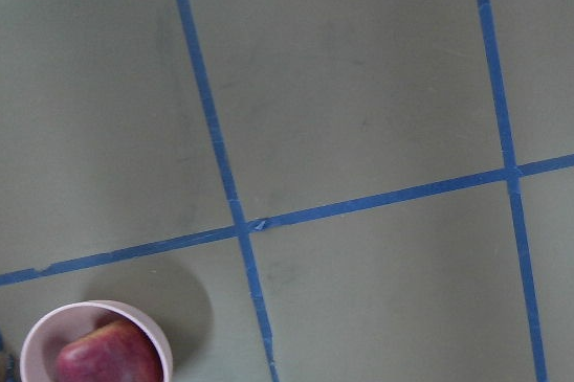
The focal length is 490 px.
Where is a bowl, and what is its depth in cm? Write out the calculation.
Position in the image: (39, 356)
Endpoints: (20, 371), (172, 371)
Size in the image = 172 - 20 = 152 px
Actual size ≈ 12.7 cm
Distance from the camera = focal length × actual size / size in the image = 490 × 12.7 / 152 = 40.9 cm
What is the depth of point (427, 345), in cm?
43.5
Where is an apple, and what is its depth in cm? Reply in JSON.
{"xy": [108, 372], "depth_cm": 37.6}
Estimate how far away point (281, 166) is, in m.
0.408
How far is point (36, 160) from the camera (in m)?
0.410
